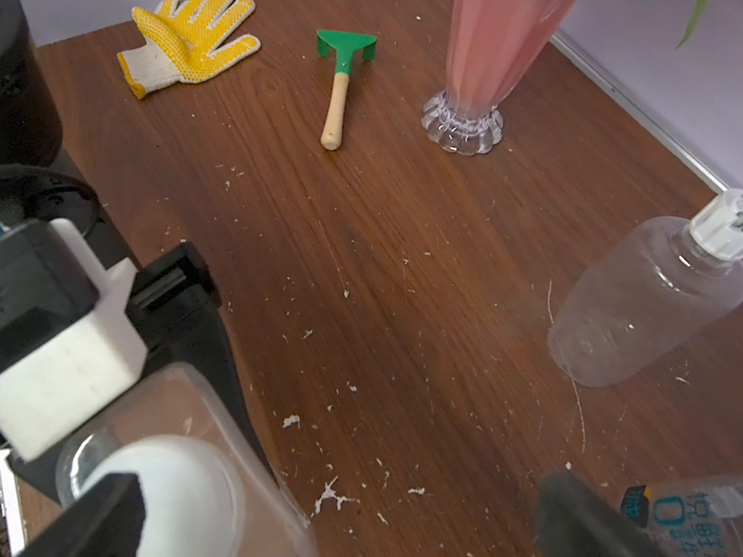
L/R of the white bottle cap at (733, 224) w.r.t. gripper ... Right.
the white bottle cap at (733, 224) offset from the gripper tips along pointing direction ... 18 cm.
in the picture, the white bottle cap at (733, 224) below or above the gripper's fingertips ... Above.
